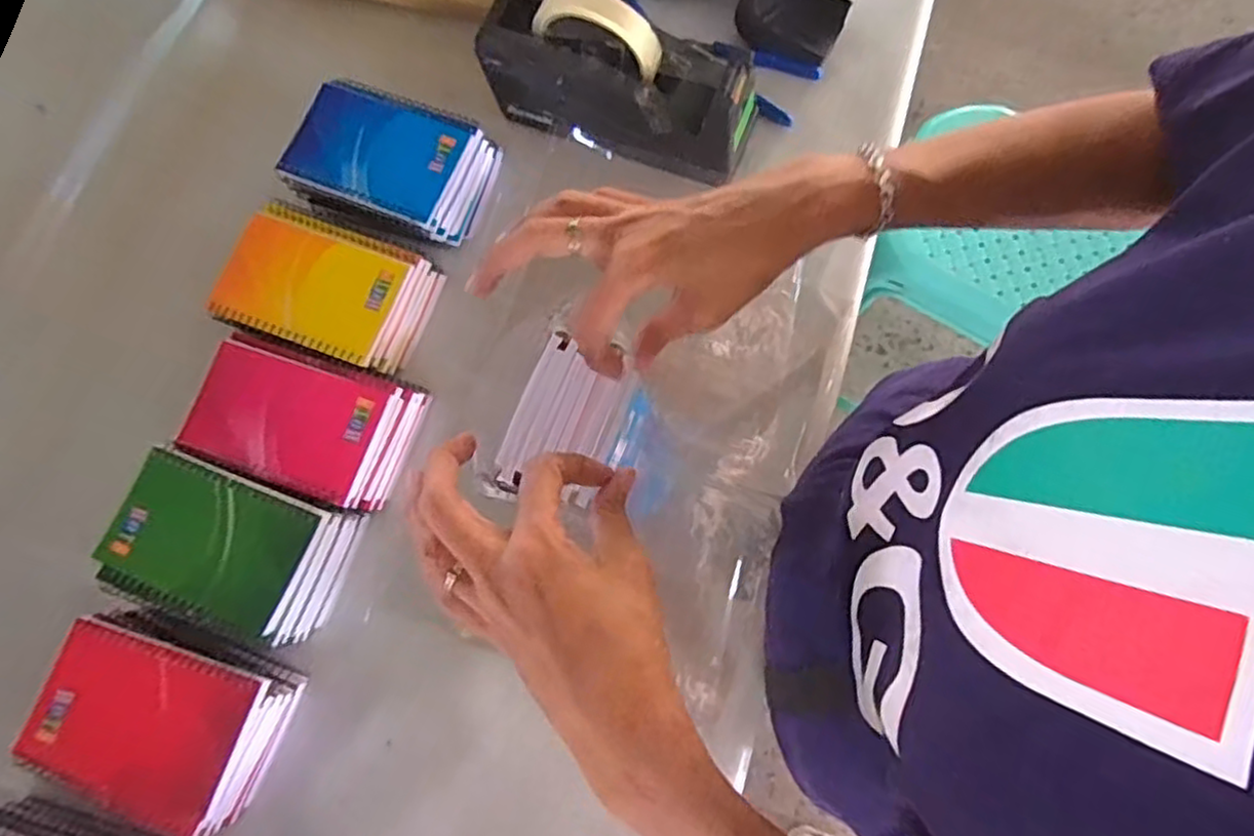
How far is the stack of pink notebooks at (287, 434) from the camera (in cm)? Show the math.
Edge pixels: (202, 382), (405, 462)
Real span ≈ 15.9 cm
Span in the image = √((405 - 202)² + (462 - 382)²) = 218 px
Focal length ≈ 710 px
Distance from the camera = focal length × real span / span in the image = 710 × 15.9 / 218 = 51.8 cm
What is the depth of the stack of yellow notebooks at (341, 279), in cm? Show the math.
Edge pixels: (230, 255), (424, 329)
Real span ≈ 15.5 cm
Span in the image = √((424 - 230)² + (329 - 255)²) = 208 px
Distance from the camera = focal length × real span / span in the image = 710 × 15.5 / 208 = 52.9 cm
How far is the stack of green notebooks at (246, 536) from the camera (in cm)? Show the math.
Edge pixels: (116, 513), (337, 596)
Real span ≈ 16.1 cm
Span in the image = √((337 - 116)² + (596 - 513)²) = 236 px
Distance from the camera = focal length × real span / span in the image = 710 × 16.1 / 236 = 48.4 cm
